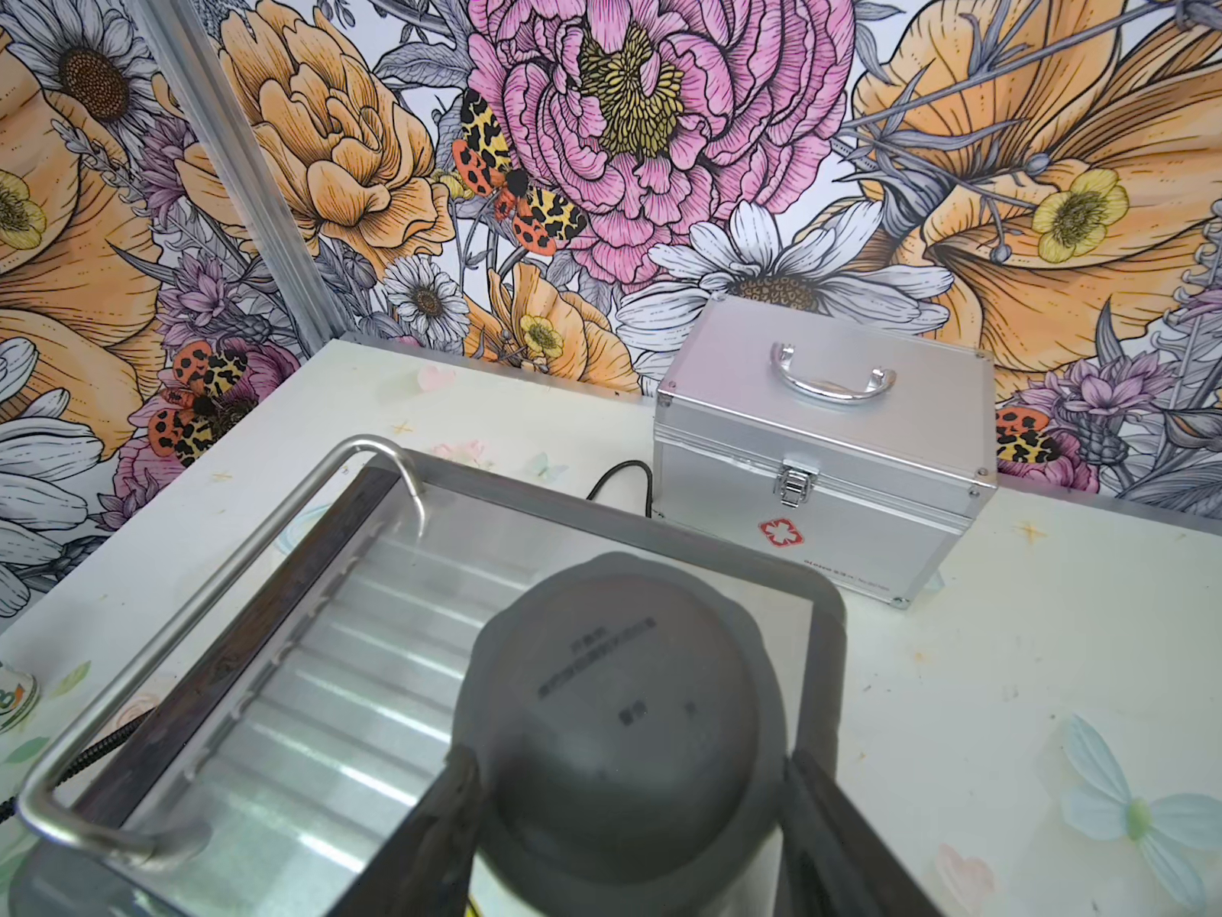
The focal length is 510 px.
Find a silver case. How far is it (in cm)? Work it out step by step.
Pixel: (897, 453)
Edge pixels: (656, 413), (993, 491)
Apparent span = √((993 - 656)² + (491 - 413)²) = 346 px
Actual span ≈ 25.4 cm
Distance from the camera = focal length × actual span / apparent span = 510 × 25.4 / 346 = 37.4 cm
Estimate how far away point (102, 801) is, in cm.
14.3
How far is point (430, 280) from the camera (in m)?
0.67
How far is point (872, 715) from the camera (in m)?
0.42
